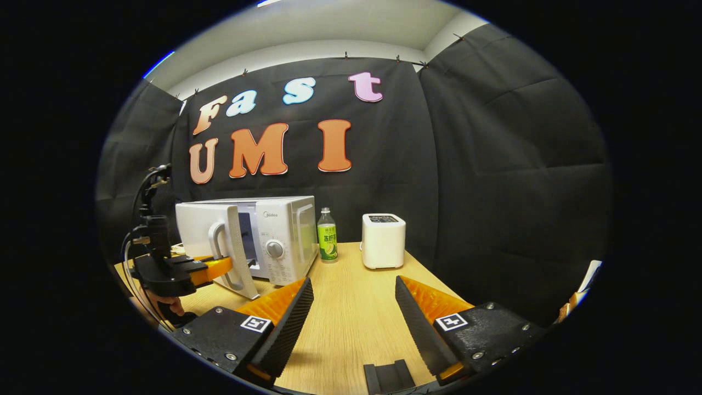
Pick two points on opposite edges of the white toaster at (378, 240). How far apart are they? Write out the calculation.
Actual size: about 12.8 cm
Edge pixels: (362, 240), (405, 242)
Apparent size = sqrt((405 - 362)^2 + (242 - 240)^2) = 43 px
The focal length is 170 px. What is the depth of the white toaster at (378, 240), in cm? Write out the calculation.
Depth = focal length * actual size / apparent size = 170 * 12.8 / 43 = 50.6 cm
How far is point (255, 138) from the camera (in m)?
0.773
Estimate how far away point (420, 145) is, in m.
0.823
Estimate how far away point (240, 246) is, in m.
0.279
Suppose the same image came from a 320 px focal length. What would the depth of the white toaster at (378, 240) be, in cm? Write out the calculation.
Depth = focal length * actual size / apparent size = 320 * 12.8 / 43 = 95.3 cm
